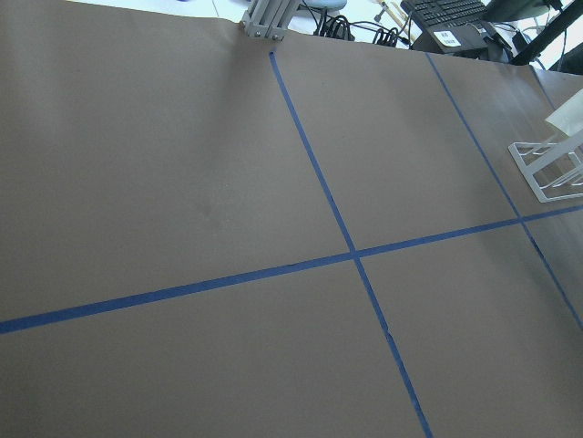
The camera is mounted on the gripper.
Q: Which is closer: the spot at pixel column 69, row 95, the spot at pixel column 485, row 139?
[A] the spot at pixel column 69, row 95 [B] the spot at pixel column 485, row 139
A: [A]
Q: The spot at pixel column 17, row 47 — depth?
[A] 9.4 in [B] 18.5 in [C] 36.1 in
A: [B]
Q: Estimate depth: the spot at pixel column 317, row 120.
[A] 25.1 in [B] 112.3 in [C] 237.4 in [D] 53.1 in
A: [A]
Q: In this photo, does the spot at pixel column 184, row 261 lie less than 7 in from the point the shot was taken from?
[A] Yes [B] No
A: [B]
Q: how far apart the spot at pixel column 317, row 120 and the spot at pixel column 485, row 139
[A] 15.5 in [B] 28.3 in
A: [A]
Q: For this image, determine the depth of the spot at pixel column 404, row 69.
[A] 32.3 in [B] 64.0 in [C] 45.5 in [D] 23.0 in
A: [A]
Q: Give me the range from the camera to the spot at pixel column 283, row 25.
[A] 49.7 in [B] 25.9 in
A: [B]
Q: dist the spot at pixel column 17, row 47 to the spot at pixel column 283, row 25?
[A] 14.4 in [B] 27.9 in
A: [A]
